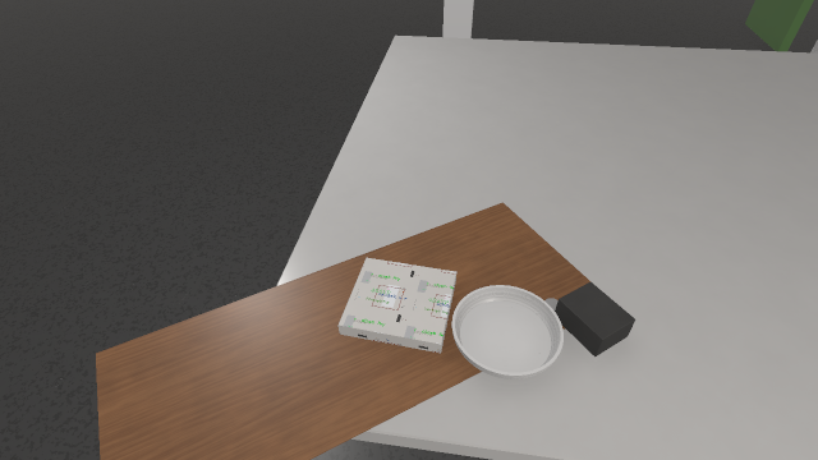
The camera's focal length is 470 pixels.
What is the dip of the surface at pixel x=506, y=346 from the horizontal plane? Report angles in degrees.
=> 0 degrees.
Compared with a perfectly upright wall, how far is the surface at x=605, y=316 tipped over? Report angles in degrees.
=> 90 degrees.
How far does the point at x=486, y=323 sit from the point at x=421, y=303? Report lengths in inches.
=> 3 inches.
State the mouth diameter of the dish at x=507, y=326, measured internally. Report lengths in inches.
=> 5 inches.
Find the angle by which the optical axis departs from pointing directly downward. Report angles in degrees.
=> 48 degrees.
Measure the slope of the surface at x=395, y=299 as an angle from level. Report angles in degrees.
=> 0 degrees.
